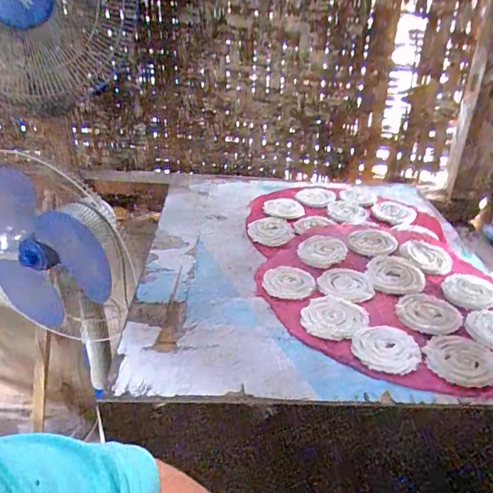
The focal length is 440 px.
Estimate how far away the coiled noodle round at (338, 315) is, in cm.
55.5
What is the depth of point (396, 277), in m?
0.633
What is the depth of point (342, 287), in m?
0.614
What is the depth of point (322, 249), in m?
0.685
